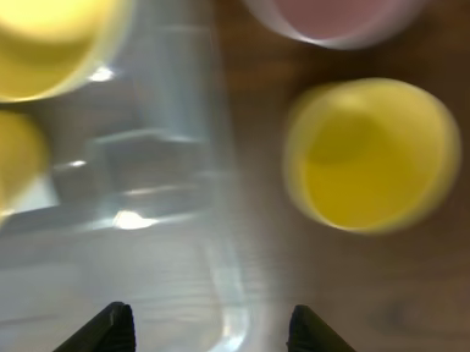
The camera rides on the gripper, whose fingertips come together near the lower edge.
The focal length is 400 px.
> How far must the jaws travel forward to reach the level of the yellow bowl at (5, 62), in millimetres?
Approx. 171 millimetres
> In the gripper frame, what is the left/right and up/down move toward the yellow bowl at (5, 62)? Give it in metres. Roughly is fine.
0.12 metres left, 0.04 metres up
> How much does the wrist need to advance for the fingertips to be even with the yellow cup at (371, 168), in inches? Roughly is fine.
Approx. 6 inches
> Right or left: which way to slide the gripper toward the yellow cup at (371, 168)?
Right
